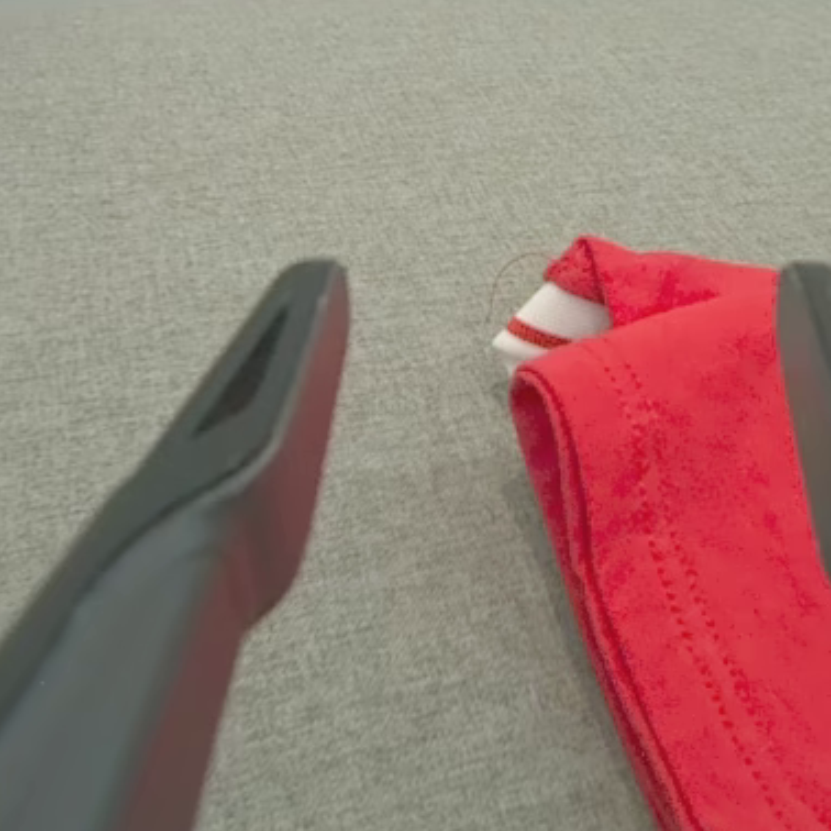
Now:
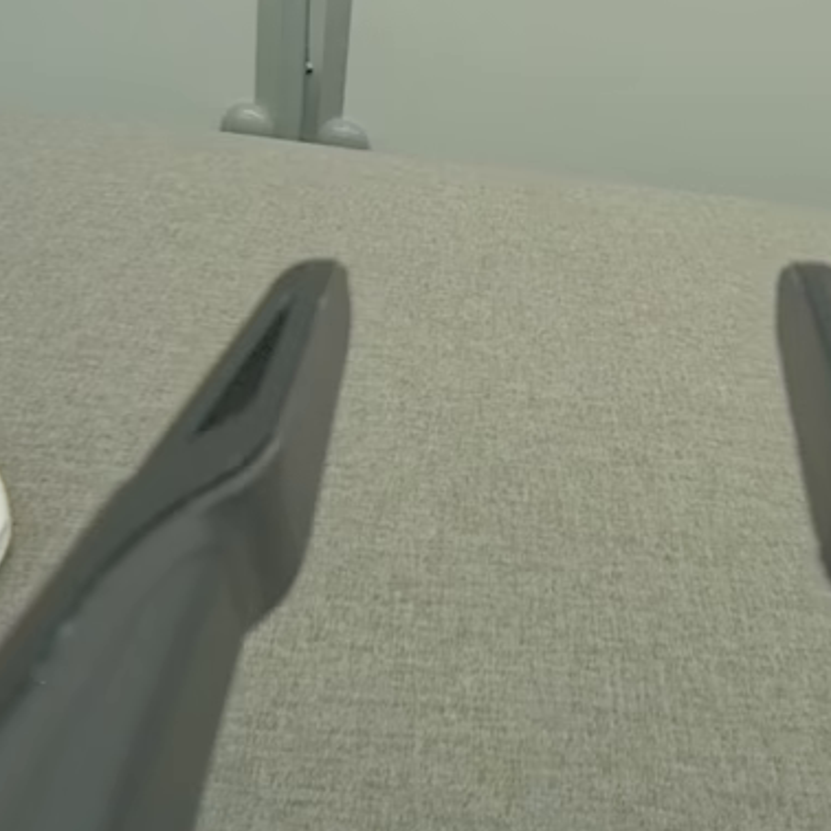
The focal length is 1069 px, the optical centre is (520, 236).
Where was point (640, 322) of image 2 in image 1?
[127, 197]
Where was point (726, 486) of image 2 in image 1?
hidden
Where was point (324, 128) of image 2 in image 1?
out of view
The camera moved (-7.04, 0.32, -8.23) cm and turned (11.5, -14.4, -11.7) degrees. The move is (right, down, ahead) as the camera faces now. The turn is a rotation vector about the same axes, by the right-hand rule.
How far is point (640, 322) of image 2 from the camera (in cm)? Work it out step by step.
In image 1: (127, 197)
Lens distortion: small
Corrected for the turn = (127, 197) rotated by (-11.5, 14.4, 11.7) degrees = (403, 360)
Disparity in x = 403 − 640 = -237 px
Pixels from centre = 403 − 520 = -117 px
Depth = (focal length × move right − pixels from centre × move ahead) / disparity = (1069 × (-7.04) − (-117) × (-8.23)) / (-237) = (-7525.76 − 962.91) / (-237) = -8488.67 / (-237) = 35.8 cm
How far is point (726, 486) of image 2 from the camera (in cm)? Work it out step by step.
In image 1: hidden, so can't triangulate
Depth ≈ 28.7 cm
